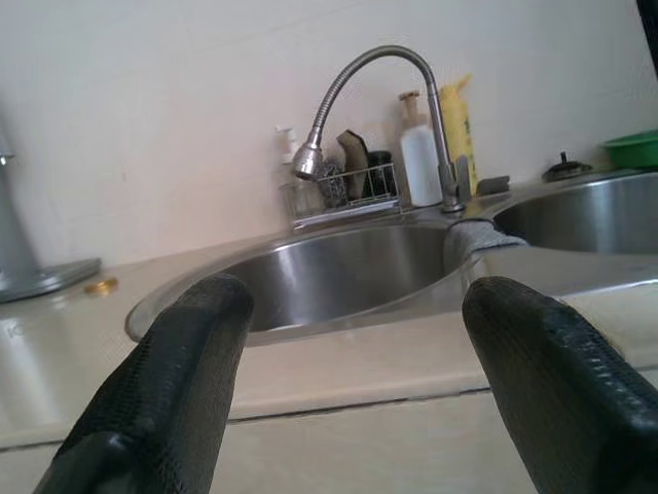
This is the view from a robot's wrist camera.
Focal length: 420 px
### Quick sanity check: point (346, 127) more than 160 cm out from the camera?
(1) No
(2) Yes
(1)

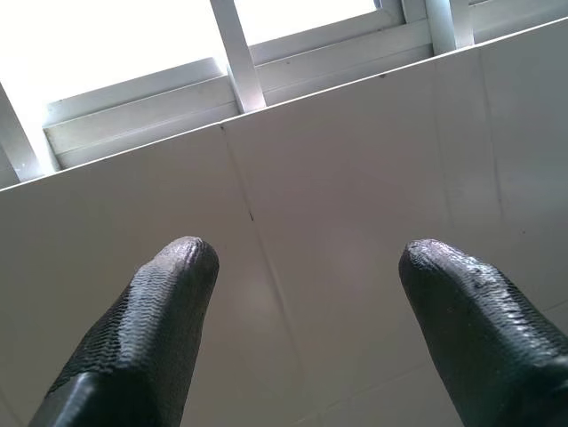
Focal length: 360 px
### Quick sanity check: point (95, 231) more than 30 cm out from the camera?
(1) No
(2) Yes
(1)

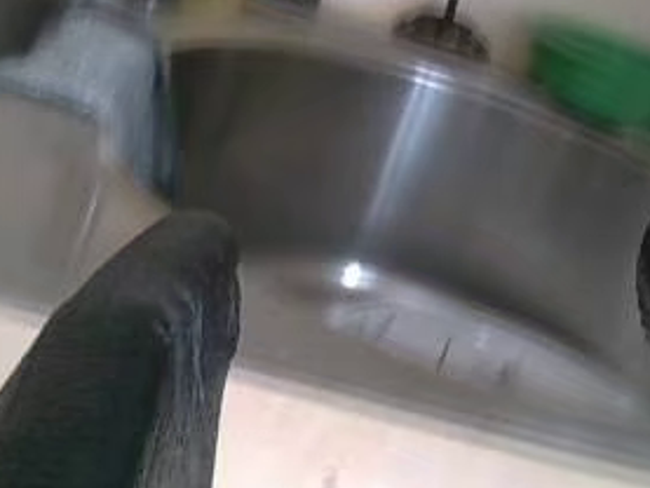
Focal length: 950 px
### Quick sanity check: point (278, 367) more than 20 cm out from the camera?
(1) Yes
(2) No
(1)

